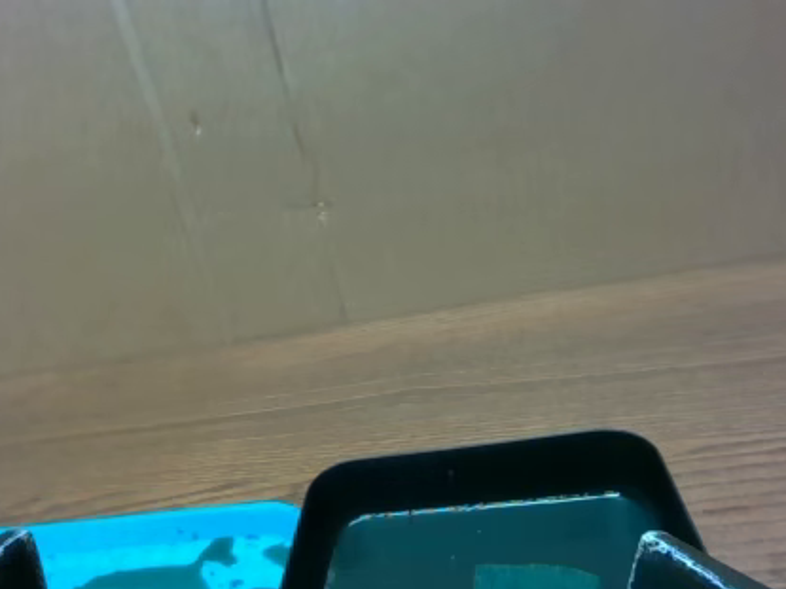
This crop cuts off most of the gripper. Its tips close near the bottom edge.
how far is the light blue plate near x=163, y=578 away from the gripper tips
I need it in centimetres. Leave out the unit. 31.7
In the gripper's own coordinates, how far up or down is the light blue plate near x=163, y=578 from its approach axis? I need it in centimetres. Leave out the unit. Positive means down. 21.7
